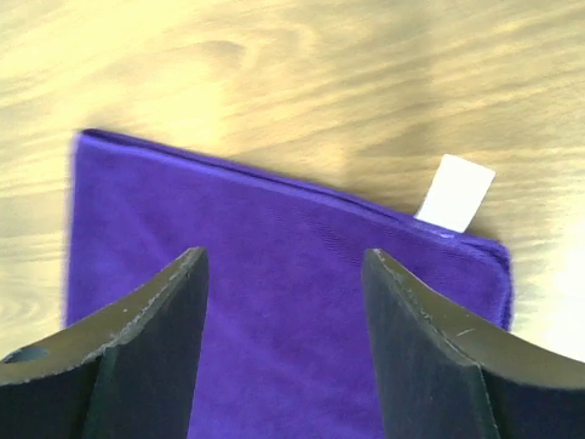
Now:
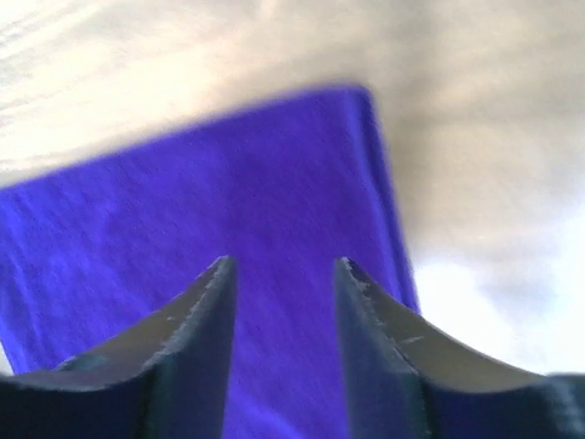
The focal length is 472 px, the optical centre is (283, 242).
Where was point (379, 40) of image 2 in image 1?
[336, 87]
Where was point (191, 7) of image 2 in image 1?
[189, 60]
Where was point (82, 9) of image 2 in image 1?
[100, 60]
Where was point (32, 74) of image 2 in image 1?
[53, 112]
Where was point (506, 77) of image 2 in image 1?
[433, 115]
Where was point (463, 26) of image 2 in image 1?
[399, 76]
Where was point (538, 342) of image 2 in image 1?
hidden
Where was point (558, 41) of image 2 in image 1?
[470, 88]
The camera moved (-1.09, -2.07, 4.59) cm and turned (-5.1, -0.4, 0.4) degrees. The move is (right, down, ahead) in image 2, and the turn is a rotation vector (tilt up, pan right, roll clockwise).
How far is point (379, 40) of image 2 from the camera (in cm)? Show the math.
In image 1: (336, 87)
Lens distortion: small
Corrected for the turn = (336, 87) rotated by (5.1, 0.4, -0.4) degrees = (340, 38)
Shift in x = 340 - 379 = -39 px
Pixels from centre = 340 - 283 = 57 px
Depth = (focal length * move right - pixels from centre * move ahead) / shift = (472 * (-1.09) - 57 * 4.59) / (-39) = (-514.48 - 261.63) / (-39) = -776.11 / (-39) = 19.9 cm
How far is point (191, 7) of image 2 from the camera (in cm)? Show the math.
In image 1: (189, 60)
Lens distortion: small
Corrected for the turn = (189, 60) rotated by (5.1, 0.4, -0.4) degrees = (187, 11)
Shift in x = 187 - 191 = -4 px, too small to triangulate
Depth: about 23.7 cm
